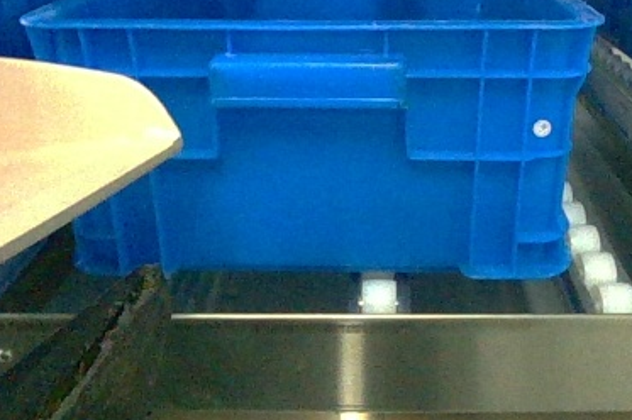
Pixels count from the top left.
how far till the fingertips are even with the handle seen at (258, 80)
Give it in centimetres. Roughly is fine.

Roughly 25cm ahead of the tips.

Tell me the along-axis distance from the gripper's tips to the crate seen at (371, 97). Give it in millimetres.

Roughly 248mm ahead of the tips.

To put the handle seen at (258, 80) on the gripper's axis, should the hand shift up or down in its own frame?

Move down.

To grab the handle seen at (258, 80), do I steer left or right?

For the handle seen at (258, 80), it's left.

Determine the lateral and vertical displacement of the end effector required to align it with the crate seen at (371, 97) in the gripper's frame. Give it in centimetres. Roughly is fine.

It's 2cm to the left and 9cm down in the gripper's frame.

